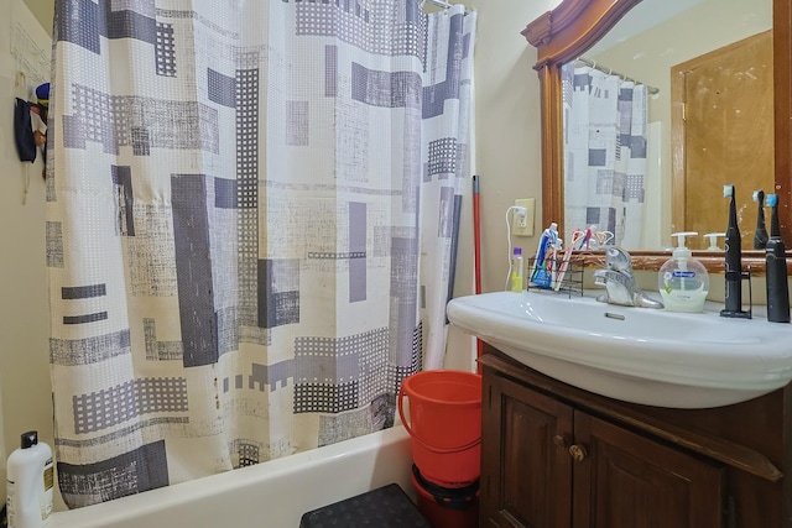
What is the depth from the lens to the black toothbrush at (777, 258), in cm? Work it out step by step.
Opposite edges: (773, 194), (779, 323)
Actual size across the line of sight: about 22.2 cm
Apparent size = sqrt((779 - 773)^2 + (323 - 194)^2) = 129 px
Focal length: about 350 px
Distance = focal length * actual size / apparent size = 350 * 22.2 / 129 = 60.2 cm
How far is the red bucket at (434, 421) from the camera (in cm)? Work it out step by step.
Opposite edges: (439, 369), (440, 486)
Actual size across the line of sight: about 35.2 cm
Apparent size = sqrt((440 - 439)^2 + (486 - 369)^2) = 117 px
Distance = focal length * actual size / apparent size = 350 * 35.2 / 117 = 105.3 cm
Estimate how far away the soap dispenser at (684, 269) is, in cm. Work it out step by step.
Opposite edges: (683, 232), (683, 312)
Actual size across the line of sight: about 17.6 cm
Apparent size = 312 - 232 = 80 px
Distance = focal length * actual size / apparent size = 350 * 17.6 / 80 = 77.0 cm
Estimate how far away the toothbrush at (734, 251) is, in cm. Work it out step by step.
Opposite edges: (734, 186), (731, 317)
Actual size across the line of sight: about 25.5 cm
Apparent size = sqrt((734 - 731)^2 + (317 - 186)^2) = 131 px
Distance = focal length * actual size / apparent size = 350 * 25.5 / 131 = 68.1 cm
